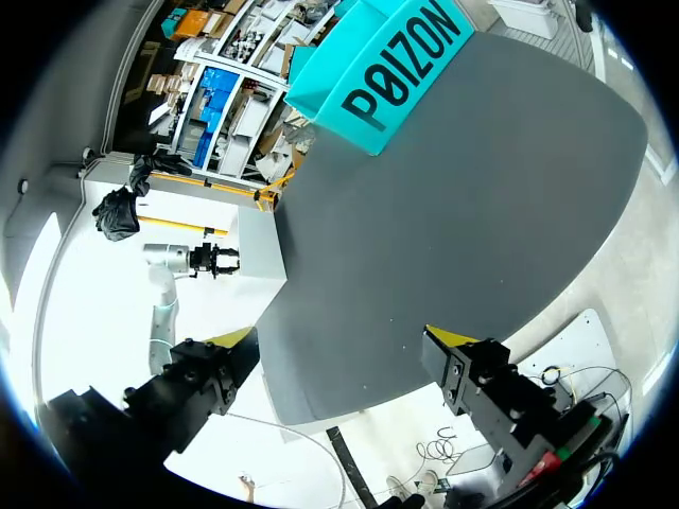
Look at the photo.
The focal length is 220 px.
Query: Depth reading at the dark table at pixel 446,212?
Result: 29.5 cm
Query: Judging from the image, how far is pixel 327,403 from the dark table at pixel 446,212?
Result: 47.1 cm
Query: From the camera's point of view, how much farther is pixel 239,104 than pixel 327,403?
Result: 130.8 cm
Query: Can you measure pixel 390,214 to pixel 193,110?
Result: 265.6 cm
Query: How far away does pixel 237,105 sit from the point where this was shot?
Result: 174.3 cm
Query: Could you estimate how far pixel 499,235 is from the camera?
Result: 23.1 cm
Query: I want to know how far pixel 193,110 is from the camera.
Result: 169.9 cm
